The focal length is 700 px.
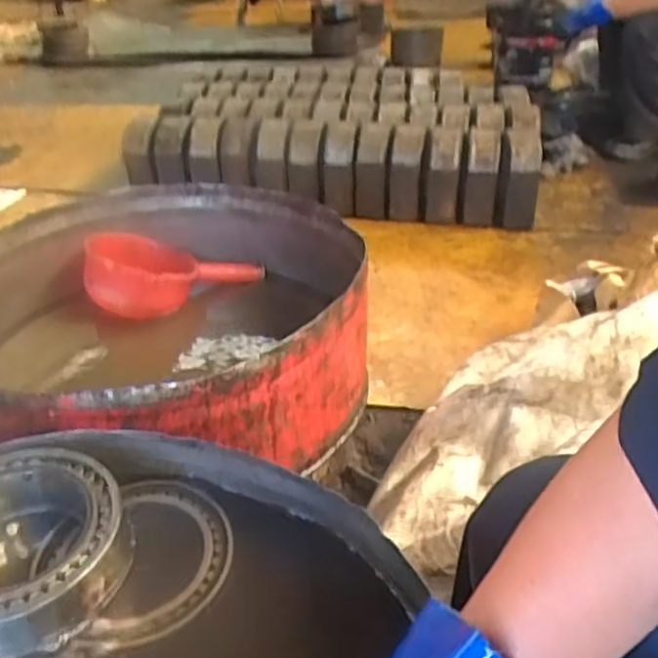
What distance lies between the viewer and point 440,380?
1.28m

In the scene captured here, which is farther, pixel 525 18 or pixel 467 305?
pixel 525 18

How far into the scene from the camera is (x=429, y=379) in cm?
127.7

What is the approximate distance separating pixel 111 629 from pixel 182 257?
0.74m

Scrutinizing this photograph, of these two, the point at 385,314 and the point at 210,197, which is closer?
the point at 210,197

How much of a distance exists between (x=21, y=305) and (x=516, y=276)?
998mm

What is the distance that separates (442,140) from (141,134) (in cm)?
105.8

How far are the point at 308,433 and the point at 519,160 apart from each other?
112.9 centimetres

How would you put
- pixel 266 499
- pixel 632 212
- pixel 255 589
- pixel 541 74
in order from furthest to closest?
pixel 541 74
pixel 632 212
pixel 266 499
pixel 255 589

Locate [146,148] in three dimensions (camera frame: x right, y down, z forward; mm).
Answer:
(-581, -575, 2239)

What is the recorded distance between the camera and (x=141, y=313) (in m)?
1.13

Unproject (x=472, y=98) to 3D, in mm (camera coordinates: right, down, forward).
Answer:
(383, -614, 1864)

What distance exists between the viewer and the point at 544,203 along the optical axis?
5.855 ft

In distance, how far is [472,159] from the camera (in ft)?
5.50

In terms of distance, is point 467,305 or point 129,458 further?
point 467,305

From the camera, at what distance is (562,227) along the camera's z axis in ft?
5.59

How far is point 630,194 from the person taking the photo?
184.2 cm

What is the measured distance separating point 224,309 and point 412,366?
0.38 m

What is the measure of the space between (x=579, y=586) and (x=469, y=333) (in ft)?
3.48

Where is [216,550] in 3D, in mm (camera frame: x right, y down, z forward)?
(-97, 190, 602)

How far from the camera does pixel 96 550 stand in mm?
559

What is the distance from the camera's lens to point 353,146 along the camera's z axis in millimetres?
1782

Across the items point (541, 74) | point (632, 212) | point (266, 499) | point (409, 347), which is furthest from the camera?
point (541, 74)
